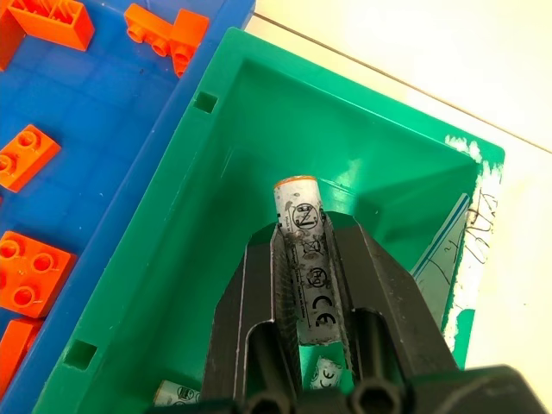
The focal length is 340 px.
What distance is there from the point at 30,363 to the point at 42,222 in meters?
0.079

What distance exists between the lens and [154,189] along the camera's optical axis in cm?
10.6

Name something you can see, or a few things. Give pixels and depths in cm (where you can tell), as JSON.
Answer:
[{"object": "battery", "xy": [307, 260], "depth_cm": 9.5}, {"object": "green bin", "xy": [198, 215]}]

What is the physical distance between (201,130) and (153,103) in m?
0.089

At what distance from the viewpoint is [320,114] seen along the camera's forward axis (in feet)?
0.445

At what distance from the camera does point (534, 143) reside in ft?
0.868

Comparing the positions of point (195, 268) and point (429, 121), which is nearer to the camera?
point (429, 121)

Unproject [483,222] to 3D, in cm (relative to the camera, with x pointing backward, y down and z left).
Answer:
(-12.7, 0.5, -8.0)

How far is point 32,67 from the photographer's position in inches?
6.79

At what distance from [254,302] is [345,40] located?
22.5 centimetres

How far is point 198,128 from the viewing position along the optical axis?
0.115 m

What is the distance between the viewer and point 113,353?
0.102m

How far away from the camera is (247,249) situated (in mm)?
87

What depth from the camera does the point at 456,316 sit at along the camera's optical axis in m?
0.116

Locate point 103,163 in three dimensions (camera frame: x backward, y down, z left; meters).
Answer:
(-0.174, -0.023, 0.088)

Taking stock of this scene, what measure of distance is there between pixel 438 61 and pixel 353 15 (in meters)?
0.075

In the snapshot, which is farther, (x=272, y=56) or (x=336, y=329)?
(x=272, y=56)
